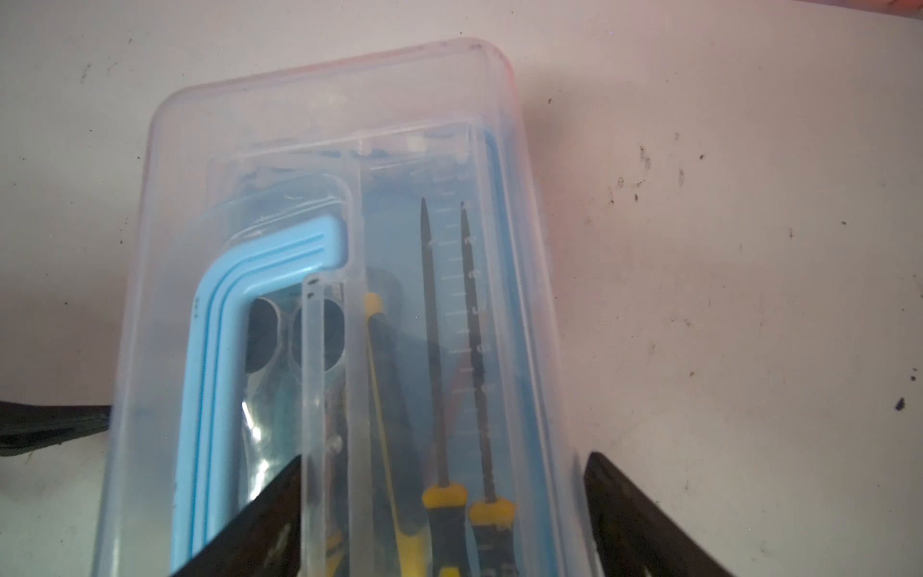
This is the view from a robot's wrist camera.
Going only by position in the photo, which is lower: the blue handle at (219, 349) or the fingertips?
The fingertips are lower in the photo.
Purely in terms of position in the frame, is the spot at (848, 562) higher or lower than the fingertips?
The spot at (848, 562) is lower in the frame.
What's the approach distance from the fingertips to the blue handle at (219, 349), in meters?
Still 0.023 m.
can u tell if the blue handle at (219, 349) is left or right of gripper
The blue handle at (219, 349)? left.
